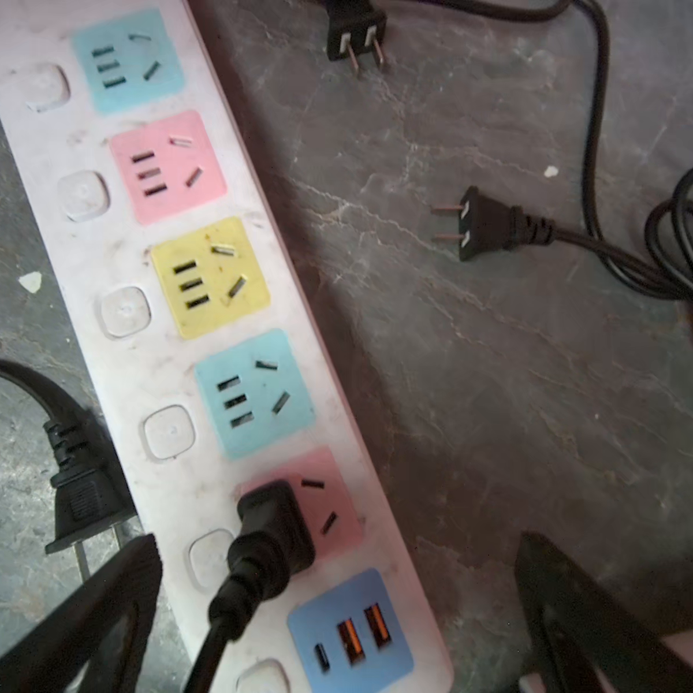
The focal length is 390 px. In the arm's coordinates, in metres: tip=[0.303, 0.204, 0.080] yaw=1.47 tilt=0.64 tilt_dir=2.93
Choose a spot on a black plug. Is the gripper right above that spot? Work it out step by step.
Black plug: at (275, 528)
Where the gripper would land: (329, 517)
Offset right in the image ≈ -0.017 m
Offset up in the image ≈ 0.001 m
Image right, in the arm's axes = (cos(yaw), sin(yaw)) = (cos(1.47), sin(1.47)) = (0.101, 0.995)
Image up, in the arm's axes = (-sin(yaw), cos(yaw)) = (-0.995, 0.101)
Move = offset right * image right + offset up * image up = -0.017 * (0.101, 0.995) + 0.001 * (-0.995, 0.101) = (-0.003, -0.017) m
Goal = tip + move = (0.303, 0.204) + (-0.003, -0.017) = (0.300, 0.187) m
Distance to move = sqrt((-0.003)^2 + (-0.017)^2) = 0.017 m
Lined up (within 0.02 m)? 0.017 < 0.02, so yes
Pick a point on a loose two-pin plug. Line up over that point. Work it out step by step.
Loose two-pin plug: at (486, 225)
Where the gripper would land: (329, 517)
Offset right in the image ≈ 0.067 m
Offset up in the image ≈ 0.107 m
Image right, in the arm's axes = (cos(yaw), sin(yaw)) = (cos(1.47), sin(1.47)) = (0.101, 0.995)
Image up, in the arm's axes = (-sin(yaw), cos(yaw)) = (-0.995, 0.101)
Move = offset right * image right + offset up * image up = 0.067 * (0.101, 0.995) + 0.107 * (-0.995, 0.101) = (-0.100, 0.077) m
Goal = tip + move = (0.303, 0.204) + (-0.100, 0.077) = (0.203, 0.281) m
Distance to move = sqrt((-0.100)^2 + 0.077^2) = 0.126 m
Lined up before moving (within 0.02 m)? 0.126 >= 0.02, so no
